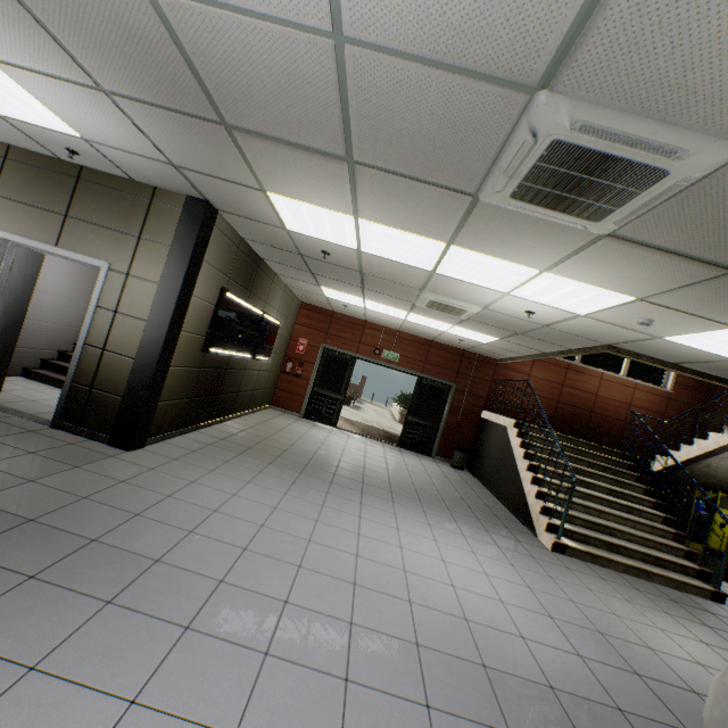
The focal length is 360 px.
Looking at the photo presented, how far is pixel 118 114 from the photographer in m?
3.12

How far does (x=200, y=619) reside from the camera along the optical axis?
2.28 meters

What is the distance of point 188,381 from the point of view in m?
5.50

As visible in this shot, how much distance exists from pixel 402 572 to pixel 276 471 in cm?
253

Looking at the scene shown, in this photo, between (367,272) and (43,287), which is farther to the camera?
(43,287)

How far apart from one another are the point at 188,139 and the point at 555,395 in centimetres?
1065

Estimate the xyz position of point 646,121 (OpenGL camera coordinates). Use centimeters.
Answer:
(133, 114, -171)

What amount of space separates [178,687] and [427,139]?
131 inches

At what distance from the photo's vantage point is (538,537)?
235 inches

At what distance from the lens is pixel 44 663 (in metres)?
1.74

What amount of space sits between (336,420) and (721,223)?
9550mm

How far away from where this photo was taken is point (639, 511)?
6.69 m

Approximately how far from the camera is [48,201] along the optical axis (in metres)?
4.67

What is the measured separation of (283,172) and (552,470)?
6.85 m

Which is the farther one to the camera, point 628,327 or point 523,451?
point 523,451

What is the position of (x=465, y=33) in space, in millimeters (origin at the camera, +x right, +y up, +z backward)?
(437, 1419, -1563)

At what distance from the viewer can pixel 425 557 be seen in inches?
160

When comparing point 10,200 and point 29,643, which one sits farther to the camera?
point 10,200

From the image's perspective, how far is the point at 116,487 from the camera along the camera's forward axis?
141 inches

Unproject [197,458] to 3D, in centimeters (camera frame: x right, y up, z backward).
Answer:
(-227, -130, -496)

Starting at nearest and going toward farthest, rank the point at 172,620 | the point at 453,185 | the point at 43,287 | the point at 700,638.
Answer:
the point at 172,620
the point at 453,185
the point at 700,638
the point at 43,287

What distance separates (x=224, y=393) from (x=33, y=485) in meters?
3.90

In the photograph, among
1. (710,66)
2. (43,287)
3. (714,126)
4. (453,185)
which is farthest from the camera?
(43,287)
